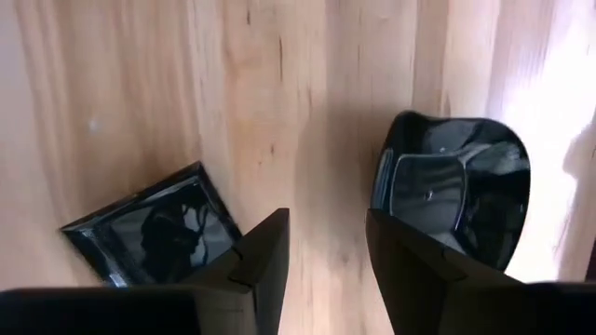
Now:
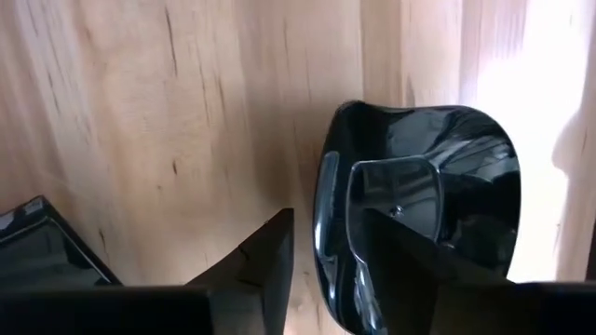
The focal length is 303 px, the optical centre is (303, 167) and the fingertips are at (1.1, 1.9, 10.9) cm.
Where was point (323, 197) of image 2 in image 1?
[380, 176]
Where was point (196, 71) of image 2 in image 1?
[295, 81]
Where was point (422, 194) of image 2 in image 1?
[451, 182]
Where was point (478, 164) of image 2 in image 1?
[496, 162]
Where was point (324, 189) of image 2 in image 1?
[382, 173]
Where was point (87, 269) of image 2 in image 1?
[212, 212]
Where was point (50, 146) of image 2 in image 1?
[196, 130]
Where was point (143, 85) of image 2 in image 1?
[259, 89]
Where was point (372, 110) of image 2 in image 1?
[420, 118]
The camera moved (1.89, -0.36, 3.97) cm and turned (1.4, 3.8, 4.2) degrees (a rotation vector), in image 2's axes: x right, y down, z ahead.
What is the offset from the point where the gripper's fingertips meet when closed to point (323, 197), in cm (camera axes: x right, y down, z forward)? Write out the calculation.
Match in image 1: (380, 176)
Lens distortion: small
Corrected for the turn = (380, 176) rotated by (-1.4, -3.8, -4.2) degrees = (360, 178)
Shift in x = 360 - 323 = 37 px
Pixels from centre = 360 - 303 = 57 px
Depth = (focal length * move right - pixels from centre * move ahead) / shift = (303 * 1.89 - 57 * 3.97) / 37 = (572.67 - 226.29) / 37 = 346.38 / 37 = 9.4 cm
Right of the camera = (x - centre x) * depth / focal length = (323 - 303) * 9.4 / 303 = 0.6 cm
Down from the camera = (y - centre y) * depth / focal length = (197 - 167) * 9.4 / 303 = 0.9 cm
From the fingertips = (right, down, depth) - fingertips = (0.6, 0.9, 9.4) - (1.1, 1.9, 10.9) = (-0.5, -1.0, -1.5) cm
Would closing now pinch that exact spot? maybe
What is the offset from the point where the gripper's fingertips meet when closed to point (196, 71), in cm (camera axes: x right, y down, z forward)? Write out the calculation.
Match in image 1: (295, 81)
Lens distortion: small
Corrected for the turn = (295, 81) rotated by (-1.4, -3.8, -4.2) degrees = (269, 90)
Shift in x = 269 - 196 = 73 px
Pixels from centre = 269 - 303 = -34 px
Depth = (focal length * move right - pixels from centre * move ahead) / shift = (303 * 1.89 - (-34) * 3.97) / 73 = (572.67 - (-134.98)) / 73 = 707.65 / 73 = 9.7 cm
Right of the camera = (x - centre x) * depth / focal length = (196 - 303) * 9.7 / 303 = -3.4 cm
Down from the camera = (y - centre y) * depth / focal length = (71 - 167) * 9.7 / 303 = -3.1 cm
From the fingertips = (right, down, depth) - fingertips = (-3.4, -3.1, 9.7) - (1.1, 1.9, 10.9) = (-4.5, -5.0, -1.2) cm
Would closing now pinch that exact spot? no
